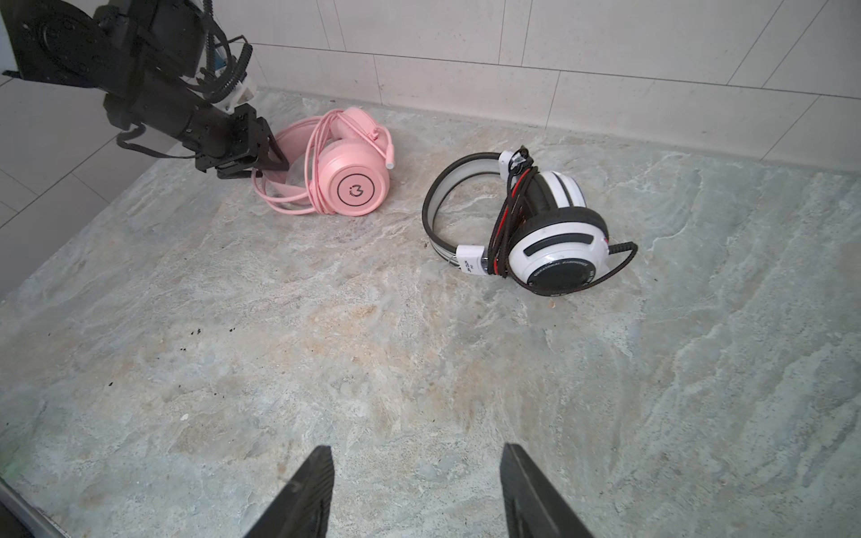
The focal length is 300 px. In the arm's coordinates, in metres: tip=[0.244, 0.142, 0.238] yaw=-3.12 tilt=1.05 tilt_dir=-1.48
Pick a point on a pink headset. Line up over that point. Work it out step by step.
Pink headset: at (357, 186)
Where the gripper would land: (442, 489)
Gap right in the image ≈ -0.100 m
Gap up in the image ≈ 0.338 m
Image right, in the arm's axes = (cos(yaw), sin(yaw)) = (cos(-3.12), sin(-3.12)) = (-1.000, -0.022)
Image up, in the arm's axes = (-sin(yaw), cos(yaw)) = (0.022, -1.000)
Move = gap right × image right + gap up × image up = -0.100 × (-1.000, -0.022) + 0.338 × (0.022, -1.000) = (0.107, -0.336) m
New position = tip + move = (0.244, 0.142) + (0.107, -0.336) = (0.351, -0.194) m
Distance to move = √(0.107² + (-0.336)²) = 0.353 m
Already lined up (within 0.02 m)? 0.353 ≥ 0.02, so no
